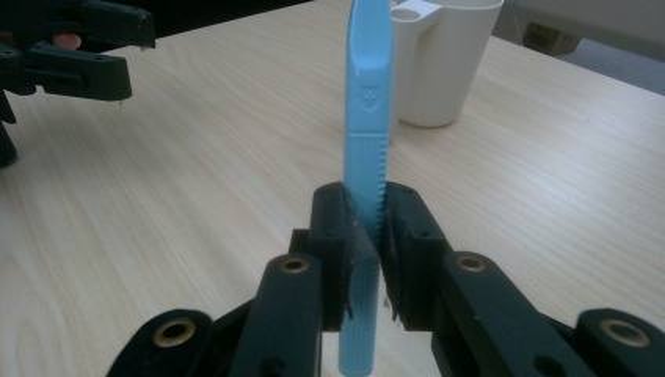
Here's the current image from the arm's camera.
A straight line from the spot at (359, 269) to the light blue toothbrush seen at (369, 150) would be 1.2 inches long.
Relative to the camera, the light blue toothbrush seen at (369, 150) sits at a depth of 3.1 inches.
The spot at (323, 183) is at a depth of 9.5 inches.
